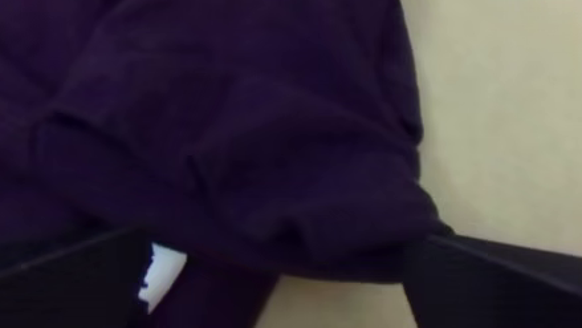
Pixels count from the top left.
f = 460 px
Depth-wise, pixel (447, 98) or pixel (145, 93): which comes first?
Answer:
pixel (145, 93)
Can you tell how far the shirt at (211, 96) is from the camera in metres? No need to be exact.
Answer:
0.13 m
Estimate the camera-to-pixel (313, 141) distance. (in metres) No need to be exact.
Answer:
0.13 m
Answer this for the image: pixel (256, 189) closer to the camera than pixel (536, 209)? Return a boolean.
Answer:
true
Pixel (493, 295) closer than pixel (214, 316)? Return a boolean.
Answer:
true
